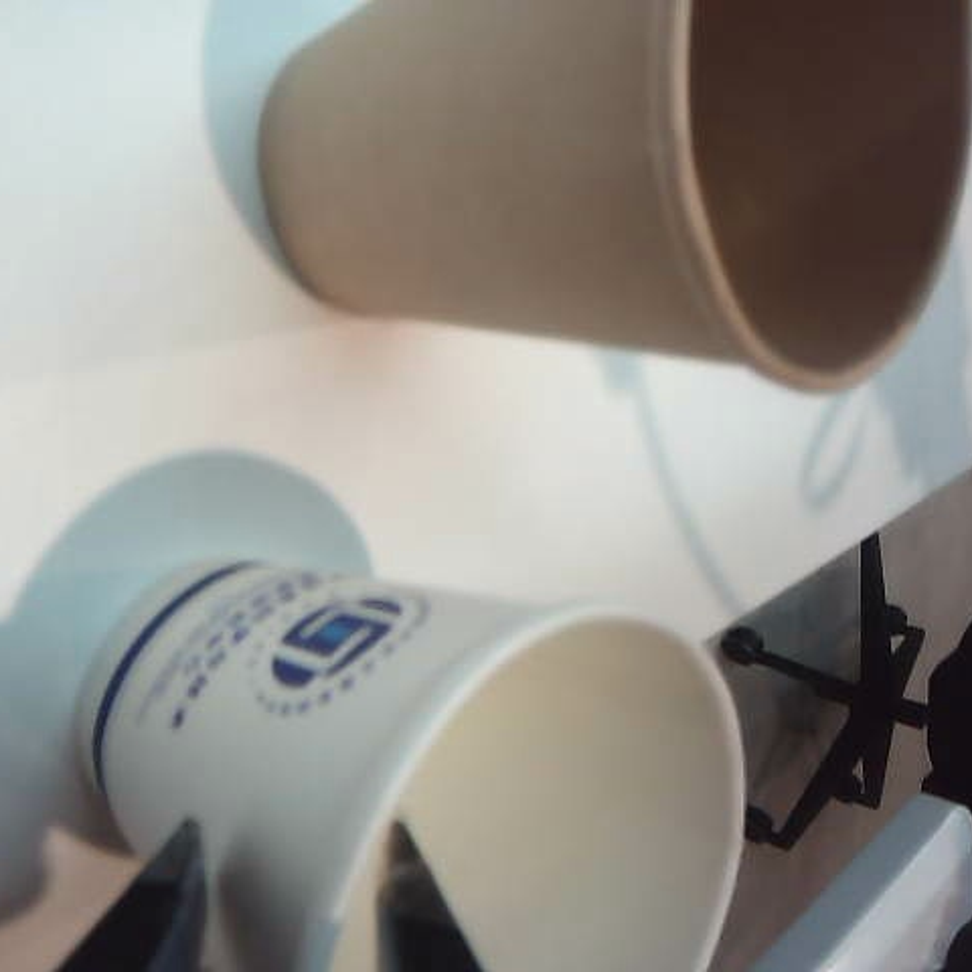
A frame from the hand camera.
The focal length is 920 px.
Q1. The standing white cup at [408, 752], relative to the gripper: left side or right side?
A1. right

